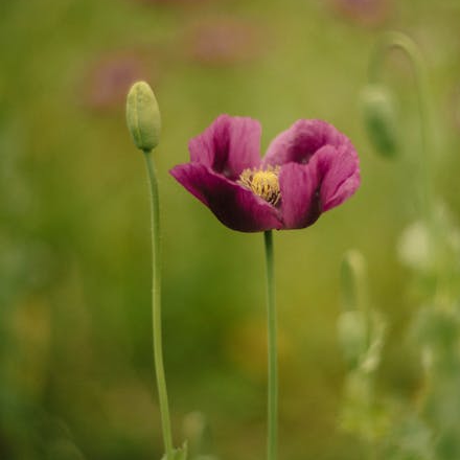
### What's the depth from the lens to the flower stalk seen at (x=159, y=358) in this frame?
Around 50.3 cm

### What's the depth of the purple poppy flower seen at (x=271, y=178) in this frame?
Around 55.2 cm

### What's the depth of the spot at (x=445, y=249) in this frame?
Around 62.0 cm

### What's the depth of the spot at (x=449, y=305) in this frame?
Around 61.5 cm

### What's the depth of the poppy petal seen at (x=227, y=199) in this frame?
Around 51.0 cm

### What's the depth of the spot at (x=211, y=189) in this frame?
Around 51.1 cm

